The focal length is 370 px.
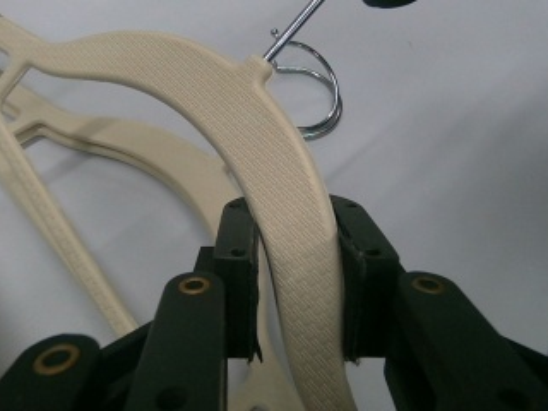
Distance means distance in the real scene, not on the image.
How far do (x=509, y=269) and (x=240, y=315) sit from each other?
0.136 m

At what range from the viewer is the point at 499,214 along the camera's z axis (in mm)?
171

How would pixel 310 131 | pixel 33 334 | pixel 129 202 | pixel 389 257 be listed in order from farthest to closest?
pixel 310 131, pixel 129 202, pixel 33 334, pixel 389 257

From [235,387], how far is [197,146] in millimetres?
103

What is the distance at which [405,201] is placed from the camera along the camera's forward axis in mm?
170

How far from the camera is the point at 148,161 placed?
16.2 cm

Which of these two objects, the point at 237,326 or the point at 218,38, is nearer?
the point at 237,326

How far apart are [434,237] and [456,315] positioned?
0.108 m

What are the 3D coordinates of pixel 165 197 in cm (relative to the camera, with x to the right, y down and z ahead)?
(-4.8, -0.3, 15.9)

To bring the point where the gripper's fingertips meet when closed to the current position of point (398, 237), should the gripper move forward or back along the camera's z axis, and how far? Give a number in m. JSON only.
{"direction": "forward", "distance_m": 0.048}

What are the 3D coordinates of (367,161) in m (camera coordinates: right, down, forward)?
(0.044, -0.021, 0.178)

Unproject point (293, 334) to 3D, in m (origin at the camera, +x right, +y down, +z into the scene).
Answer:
(0.004, 0.028, 0.082)

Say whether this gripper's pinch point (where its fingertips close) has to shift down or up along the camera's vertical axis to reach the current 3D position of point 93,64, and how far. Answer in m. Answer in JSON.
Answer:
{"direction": "up", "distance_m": 0.044}

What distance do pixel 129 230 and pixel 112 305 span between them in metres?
0.031

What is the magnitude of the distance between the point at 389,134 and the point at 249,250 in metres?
0.136

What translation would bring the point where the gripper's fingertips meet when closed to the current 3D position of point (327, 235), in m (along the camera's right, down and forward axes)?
(0.009, -0.001, -0.034)

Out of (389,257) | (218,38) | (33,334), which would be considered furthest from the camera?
(218,38)

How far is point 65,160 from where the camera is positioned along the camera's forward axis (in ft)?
0.535

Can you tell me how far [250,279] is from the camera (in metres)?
0.072

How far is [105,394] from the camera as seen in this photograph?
58 mm

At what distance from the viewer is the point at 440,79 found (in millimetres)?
208

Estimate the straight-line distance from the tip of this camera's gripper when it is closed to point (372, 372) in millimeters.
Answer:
61

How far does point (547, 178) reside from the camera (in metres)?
0.183

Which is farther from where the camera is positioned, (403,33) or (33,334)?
(403,33)

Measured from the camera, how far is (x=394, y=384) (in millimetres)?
72

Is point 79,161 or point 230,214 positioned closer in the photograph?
point 230,214

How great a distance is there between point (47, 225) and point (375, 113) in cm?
16.2
